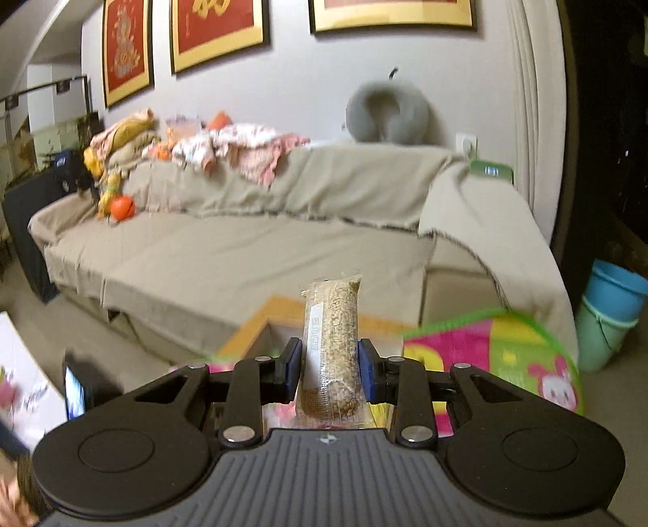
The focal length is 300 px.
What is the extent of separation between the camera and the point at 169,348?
95.4 cm

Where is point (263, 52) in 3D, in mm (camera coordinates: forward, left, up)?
(1139, 315, 1051)

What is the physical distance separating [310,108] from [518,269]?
3.753 ft

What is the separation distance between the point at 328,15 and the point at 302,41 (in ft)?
0.579

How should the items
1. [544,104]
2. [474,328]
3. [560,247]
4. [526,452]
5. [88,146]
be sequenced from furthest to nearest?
[88,146] → [560,247] → [544,104] → [474,328] → [526,452]

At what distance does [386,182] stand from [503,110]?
0.587 metres

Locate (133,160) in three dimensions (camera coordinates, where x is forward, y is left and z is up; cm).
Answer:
(150.2, 121.9, 69.9)

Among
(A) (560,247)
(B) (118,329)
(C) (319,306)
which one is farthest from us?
(B) (118,329)

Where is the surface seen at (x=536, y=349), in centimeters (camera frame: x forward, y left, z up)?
(41.5, -35.4, -13.1)

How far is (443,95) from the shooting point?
0.988 m

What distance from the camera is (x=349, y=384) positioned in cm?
12.0

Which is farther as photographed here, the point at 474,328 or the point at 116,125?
the point at 116,125

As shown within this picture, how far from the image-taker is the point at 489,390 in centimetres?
7.4

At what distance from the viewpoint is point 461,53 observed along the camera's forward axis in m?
0.861

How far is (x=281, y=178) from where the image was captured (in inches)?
46.41

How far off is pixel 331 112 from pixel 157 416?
1.352m

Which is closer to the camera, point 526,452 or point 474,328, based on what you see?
point 526,452

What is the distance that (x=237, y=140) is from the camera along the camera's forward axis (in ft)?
3.752

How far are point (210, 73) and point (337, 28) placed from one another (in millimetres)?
742

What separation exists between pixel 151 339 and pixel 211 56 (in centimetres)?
140.9

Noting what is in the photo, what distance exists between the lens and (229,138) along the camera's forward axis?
44.99 inches

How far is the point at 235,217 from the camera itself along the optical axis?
1236 mm

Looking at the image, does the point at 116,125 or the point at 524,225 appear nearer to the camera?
the point at 524,225
